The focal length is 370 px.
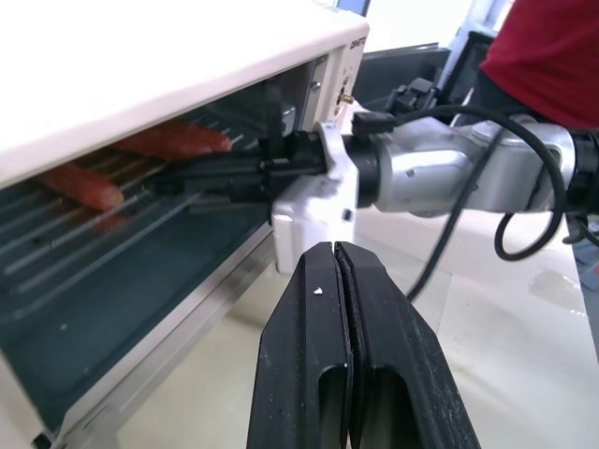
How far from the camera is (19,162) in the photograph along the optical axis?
0.300 feet

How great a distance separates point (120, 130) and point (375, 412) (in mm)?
105

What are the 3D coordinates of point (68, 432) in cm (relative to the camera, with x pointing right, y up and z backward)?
(-11.1, -10.0, -17.5)

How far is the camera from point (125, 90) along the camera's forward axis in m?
0.12

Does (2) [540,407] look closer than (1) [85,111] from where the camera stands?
No

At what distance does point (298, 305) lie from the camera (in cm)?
7.1

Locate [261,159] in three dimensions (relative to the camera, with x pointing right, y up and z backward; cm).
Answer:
(-2.2, 3.9, -21.9)

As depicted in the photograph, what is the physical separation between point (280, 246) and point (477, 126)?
6.02 inches

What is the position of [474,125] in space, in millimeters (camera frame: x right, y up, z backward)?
(111, 63, -233)

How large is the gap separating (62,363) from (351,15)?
30.1cm

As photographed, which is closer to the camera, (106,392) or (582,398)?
(106,392)

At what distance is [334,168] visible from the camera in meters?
0.19

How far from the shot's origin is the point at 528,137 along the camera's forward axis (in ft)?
0.68

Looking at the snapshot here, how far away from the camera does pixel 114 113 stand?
0.11 m

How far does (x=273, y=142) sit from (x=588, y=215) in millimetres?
210

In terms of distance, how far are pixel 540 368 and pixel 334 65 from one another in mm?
295

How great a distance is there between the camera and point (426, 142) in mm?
228

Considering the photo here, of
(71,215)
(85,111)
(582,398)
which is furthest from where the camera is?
(582,398)

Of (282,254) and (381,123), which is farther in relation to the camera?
(381,123)

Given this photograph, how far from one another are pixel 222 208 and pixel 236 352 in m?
0.10

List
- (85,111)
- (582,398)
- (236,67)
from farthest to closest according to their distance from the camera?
(582,398)
(236,67)
(85,111)

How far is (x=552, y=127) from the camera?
0.23m

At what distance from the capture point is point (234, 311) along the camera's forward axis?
27.8 centimetres
